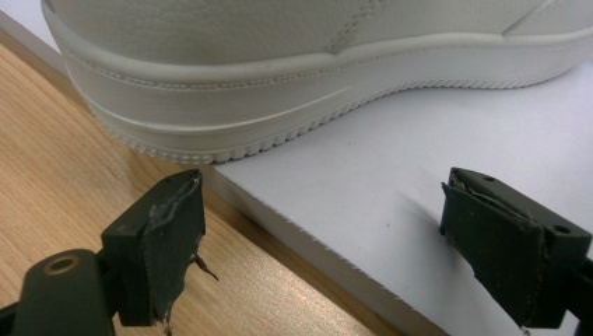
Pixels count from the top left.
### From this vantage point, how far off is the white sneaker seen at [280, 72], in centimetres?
8.4

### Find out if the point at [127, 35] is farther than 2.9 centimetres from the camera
Yes

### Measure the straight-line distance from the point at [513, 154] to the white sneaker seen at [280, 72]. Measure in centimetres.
10.8

